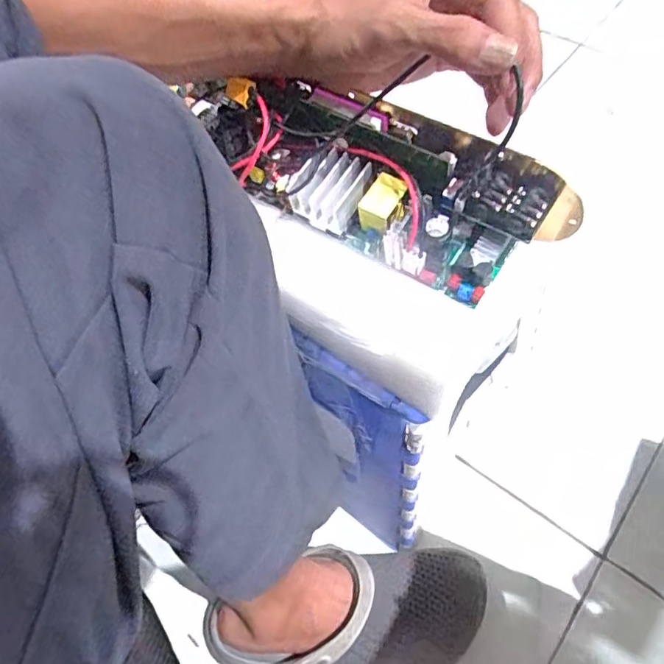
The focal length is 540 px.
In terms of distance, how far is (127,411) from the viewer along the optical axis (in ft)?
0.658

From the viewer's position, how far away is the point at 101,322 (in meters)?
0.179

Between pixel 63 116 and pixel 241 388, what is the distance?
0.124 meters

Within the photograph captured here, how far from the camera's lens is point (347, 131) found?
1.085 ft

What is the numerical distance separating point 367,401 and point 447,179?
157 mm

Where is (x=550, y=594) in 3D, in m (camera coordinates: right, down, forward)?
(0.212, 0.255, 0.522)

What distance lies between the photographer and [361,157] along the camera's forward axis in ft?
1.094

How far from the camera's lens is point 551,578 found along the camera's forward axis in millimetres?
529

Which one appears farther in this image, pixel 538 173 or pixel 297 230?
pixel 297 230

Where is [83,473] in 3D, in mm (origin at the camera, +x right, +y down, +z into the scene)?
(-92, 53, 200)

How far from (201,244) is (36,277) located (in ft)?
0.183

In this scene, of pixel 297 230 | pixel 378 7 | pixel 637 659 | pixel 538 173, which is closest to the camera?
pixel 378 7

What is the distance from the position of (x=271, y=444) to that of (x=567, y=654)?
40.5 centimetres

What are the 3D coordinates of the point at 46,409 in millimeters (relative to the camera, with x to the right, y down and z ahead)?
(-98, 27, 184)

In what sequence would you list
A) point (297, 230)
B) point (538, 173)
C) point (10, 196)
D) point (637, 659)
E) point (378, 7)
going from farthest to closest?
1. point (637, 659)
2. point (297, 230)
3. point (538, 173)
4. point (378, 7)
5. point (10, 196)

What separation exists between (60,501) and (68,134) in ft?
0.422

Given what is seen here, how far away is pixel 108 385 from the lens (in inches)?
7.51

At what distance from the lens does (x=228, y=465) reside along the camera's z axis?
248 mm

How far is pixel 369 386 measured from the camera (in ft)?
1.193

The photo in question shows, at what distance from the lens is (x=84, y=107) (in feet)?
0.543

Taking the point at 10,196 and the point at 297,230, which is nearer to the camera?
the point at 10,196

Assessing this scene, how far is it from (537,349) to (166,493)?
1.866 feet

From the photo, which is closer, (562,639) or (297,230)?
(297,230)
